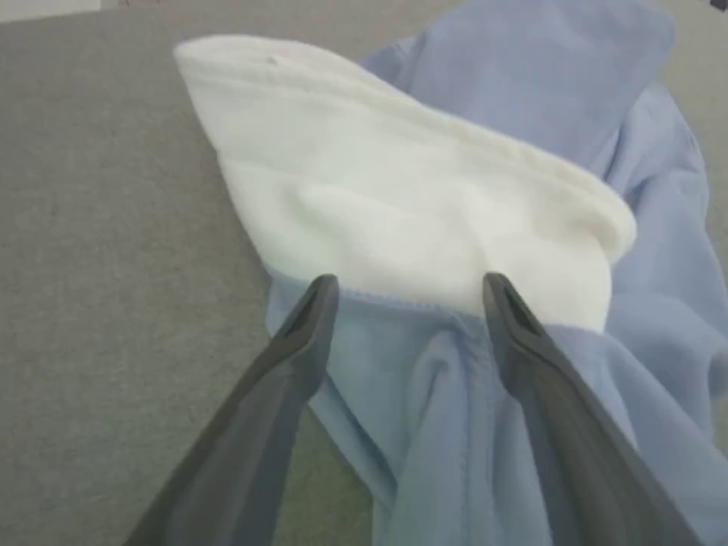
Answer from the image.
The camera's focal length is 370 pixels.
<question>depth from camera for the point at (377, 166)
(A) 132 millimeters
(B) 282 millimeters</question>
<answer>A</answer>
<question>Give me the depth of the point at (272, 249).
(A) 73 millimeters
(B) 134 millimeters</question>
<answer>B</answer>
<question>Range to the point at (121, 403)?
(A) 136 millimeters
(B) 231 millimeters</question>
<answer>A</answer>
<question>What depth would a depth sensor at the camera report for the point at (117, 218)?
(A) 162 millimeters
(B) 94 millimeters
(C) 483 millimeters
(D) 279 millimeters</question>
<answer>A</answer>
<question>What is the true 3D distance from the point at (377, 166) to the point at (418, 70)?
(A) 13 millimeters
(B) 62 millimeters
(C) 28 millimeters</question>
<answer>B</answer>
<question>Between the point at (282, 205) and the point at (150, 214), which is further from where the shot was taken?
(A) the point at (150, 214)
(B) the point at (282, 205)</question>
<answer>A</answer>
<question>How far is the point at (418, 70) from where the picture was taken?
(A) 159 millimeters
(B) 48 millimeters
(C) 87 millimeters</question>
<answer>A</answer>
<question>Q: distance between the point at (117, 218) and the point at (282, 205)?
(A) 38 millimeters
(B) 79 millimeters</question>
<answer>B</answer>
